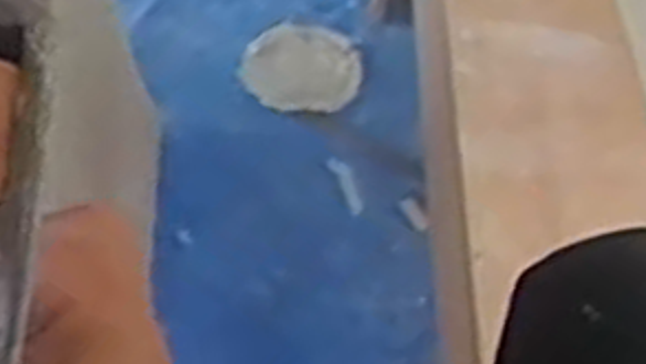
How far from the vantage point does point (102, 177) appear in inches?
82.75

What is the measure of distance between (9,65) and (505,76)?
54.47 inches

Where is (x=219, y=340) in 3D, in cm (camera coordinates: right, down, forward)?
(-14.3, 21.9, 205.8)

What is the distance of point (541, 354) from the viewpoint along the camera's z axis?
0.700 m

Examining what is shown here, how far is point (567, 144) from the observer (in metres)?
1.509

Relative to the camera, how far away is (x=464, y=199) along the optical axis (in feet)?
4.646

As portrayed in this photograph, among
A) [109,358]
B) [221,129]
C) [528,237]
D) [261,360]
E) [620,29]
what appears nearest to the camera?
[109,358]

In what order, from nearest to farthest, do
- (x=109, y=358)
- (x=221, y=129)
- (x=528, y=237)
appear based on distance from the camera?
1. (x=109, y=358)
2. (x=528, y=237)
3. (x=221, y=129)

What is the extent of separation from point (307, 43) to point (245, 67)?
113 millimetres

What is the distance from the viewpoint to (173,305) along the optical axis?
6.804 ft

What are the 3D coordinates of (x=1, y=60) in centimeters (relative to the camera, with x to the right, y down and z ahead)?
(-4.5, -1.7, 20.4)

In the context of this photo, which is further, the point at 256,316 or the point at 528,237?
the point at 256,316

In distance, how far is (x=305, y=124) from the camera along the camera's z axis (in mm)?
2347

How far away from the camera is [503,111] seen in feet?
4.949

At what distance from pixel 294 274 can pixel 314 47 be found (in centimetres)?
48.5

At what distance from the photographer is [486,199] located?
141.4 centimetres

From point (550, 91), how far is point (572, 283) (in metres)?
0.905

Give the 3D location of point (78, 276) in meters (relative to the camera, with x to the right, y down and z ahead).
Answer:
(-0.063, 0.024, 0.383)

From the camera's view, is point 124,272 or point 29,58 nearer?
point 29,58

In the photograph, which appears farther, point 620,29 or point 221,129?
point 221,129

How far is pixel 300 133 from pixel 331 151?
0.064 metres

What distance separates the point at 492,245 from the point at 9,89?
3.915ft

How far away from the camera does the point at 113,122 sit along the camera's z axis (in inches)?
84.32
